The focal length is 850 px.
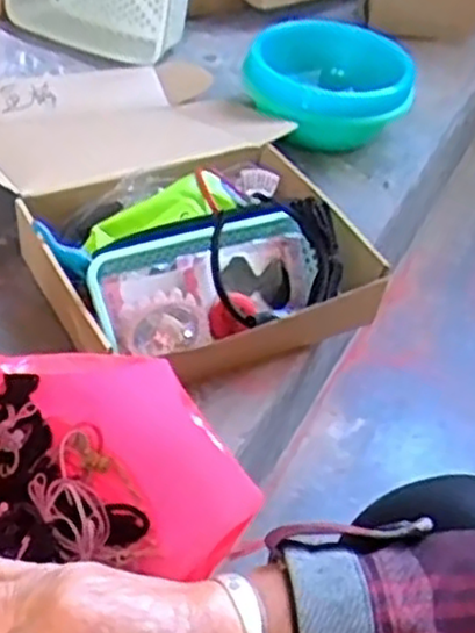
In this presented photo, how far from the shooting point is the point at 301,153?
1.232 m

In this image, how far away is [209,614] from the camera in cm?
31.4

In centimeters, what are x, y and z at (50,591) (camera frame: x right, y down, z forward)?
(-7.0, 10.3, 30.9)

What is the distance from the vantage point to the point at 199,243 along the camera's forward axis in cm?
89.3

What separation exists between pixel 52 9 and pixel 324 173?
64.2 centimetres

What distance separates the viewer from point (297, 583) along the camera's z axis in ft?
1.082

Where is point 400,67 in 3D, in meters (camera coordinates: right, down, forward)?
(0.232, -0.355, 1.282)

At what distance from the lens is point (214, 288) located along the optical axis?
882 mm

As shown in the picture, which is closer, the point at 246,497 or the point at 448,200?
the point at 246,497

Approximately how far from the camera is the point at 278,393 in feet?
3.010

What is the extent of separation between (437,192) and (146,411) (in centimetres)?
97.8

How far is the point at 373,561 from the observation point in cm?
34.2

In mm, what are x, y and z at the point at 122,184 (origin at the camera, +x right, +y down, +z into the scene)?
(-135, -154, 1006)

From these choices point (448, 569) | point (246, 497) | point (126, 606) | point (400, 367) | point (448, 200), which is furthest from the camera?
point (448, 200)

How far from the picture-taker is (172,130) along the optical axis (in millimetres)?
1266

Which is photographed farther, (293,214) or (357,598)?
(293,214)

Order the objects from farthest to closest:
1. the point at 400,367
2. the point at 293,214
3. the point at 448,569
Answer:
the point at 400,367
the point at 293,214
the point at 448,569

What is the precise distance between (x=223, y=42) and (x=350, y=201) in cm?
44.9

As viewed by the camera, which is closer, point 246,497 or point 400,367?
point 246,497

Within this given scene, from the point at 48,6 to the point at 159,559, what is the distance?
1180 millimetres

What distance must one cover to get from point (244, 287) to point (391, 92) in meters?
0.483

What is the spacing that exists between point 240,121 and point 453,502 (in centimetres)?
86.6

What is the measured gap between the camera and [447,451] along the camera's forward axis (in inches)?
44.59
